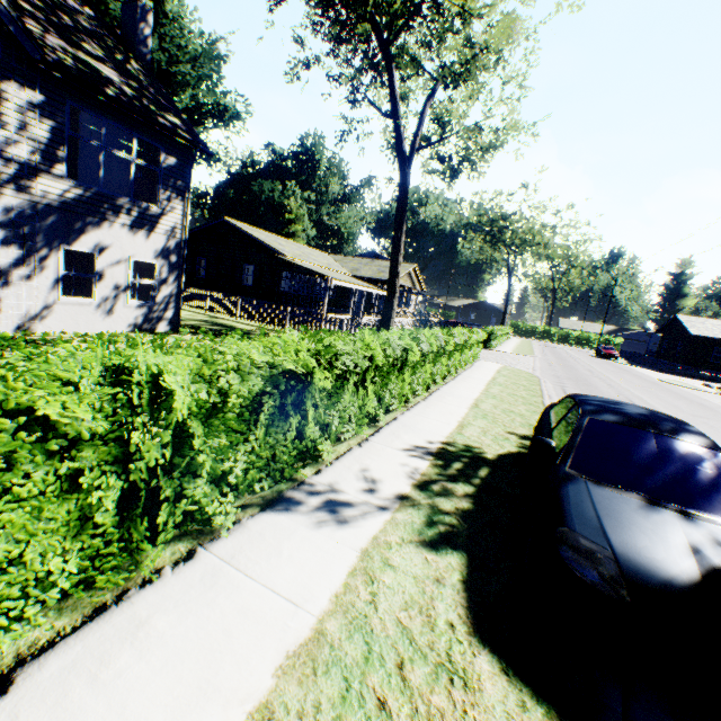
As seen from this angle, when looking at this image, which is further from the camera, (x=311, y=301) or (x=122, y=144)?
(x=311, y=301)

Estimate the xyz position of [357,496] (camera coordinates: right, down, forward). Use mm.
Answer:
(-35, 1665, 4422)

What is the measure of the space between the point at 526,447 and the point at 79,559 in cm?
708

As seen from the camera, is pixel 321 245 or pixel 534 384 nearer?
pixel 534 384

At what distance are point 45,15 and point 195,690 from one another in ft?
55.3

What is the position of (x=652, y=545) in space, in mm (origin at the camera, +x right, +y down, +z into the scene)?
(2238, 1419, 2760)

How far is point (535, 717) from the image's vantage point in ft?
7.37

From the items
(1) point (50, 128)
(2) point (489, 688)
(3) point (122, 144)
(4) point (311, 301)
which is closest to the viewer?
(2) point (489, 688)

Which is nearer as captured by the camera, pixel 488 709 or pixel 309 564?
pixel 488 709

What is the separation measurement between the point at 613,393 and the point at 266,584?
62.5ft

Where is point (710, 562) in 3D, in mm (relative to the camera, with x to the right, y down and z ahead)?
(2568, 1485, 2646)

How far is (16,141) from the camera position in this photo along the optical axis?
29.4ft

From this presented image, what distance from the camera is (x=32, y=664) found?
2.09 metres

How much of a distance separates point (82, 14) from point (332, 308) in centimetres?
2423

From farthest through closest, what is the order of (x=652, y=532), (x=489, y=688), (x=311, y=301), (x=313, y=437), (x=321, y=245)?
(x=321, y=245) > (x=311, y=301) > (x=313, y=437) > (x=652, y=532) > (x=489, y=688)

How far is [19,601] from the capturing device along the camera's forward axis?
200 centimetres

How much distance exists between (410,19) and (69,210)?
45.8 ft

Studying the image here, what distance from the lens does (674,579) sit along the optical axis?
2518 mm

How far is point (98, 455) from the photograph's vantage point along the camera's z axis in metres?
2.35

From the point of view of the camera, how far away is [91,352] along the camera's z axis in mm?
3049

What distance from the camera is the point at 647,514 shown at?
3.07m

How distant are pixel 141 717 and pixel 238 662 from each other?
530 mm

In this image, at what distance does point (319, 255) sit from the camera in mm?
36062
